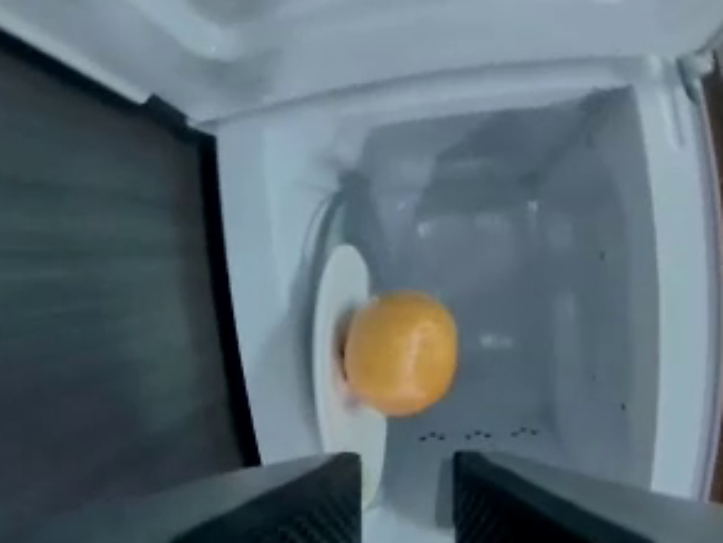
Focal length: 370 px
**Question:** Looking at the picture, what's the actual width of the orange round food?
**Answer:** 5.7cm.

